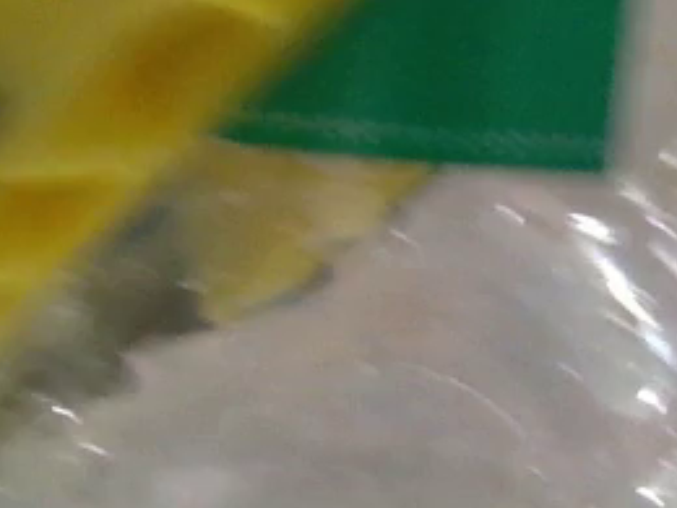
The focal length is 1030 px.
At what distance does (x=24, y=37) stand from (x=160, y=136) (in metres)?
0.01

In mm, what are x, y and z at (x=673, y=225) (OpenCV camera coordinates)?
(116, -10, 351)

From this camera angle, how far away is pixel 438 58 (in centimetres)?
6.3

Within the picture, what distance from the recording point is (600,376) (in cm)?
34.5

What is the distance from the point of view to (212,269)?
0.10 m

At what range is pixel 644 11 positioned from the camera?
39.3 centimetres

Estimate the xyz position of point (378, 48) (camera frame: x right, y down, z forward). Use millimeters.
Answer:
(3, -12, 62)

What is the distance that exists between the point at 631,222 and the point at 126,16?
341mm

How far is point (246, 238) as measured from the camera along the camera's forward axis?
0.10m

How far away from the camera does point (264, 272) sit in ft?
0.33

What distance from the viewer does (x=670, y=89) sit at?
372mm

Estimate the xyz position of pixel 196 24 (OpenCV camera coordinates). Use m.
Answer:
(-0.006, -0.010, 0.045)

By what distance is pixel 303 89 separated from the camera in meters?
0.06

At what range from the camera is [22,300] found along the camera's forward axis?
60 mm

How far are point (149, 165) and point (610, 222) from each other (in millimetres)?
333
